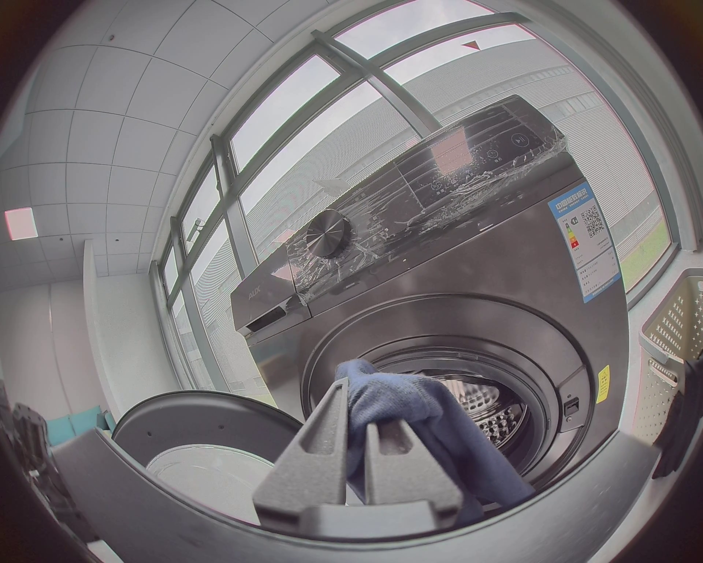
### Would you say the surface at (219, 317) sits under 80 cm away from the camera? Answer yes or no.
no

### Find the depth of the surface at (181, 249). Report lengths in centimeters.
The camera is 216.3 cm from the surface at (181, 249).

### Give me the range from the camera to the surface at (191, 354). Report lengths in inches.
I'd estimate 88.5 in.

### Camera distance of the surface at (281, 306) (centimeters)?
About 27.7 cm.

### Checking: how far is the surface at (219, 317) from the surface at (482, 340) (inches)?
Roughly 90.8 in in a straight line.

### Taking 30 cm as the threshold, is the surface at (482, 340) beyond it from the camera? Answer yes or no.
no

